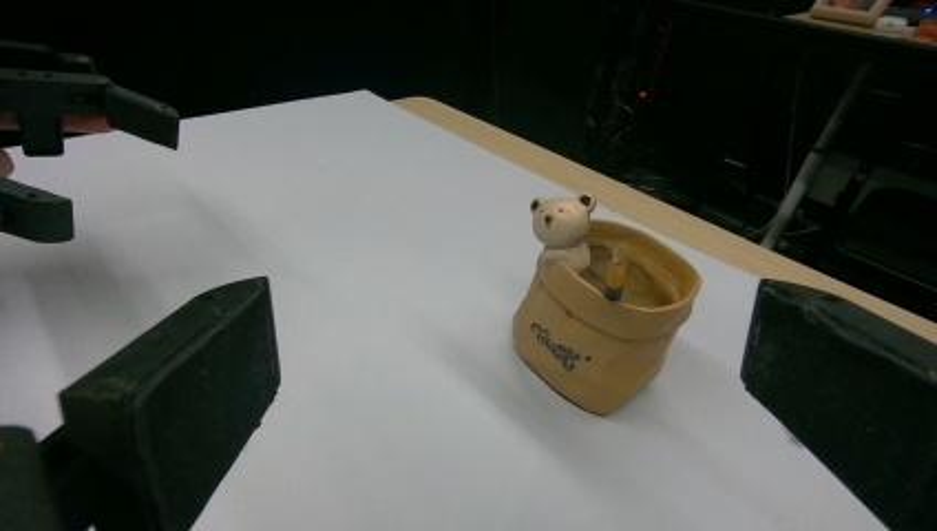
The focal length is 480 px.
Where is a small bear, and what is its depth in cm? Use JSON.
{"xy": [560, 213], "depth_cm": 22.4}
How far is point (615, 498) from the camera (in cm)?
21.8
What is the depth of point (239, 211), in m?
0.39
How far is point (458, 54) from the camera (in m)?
1.53
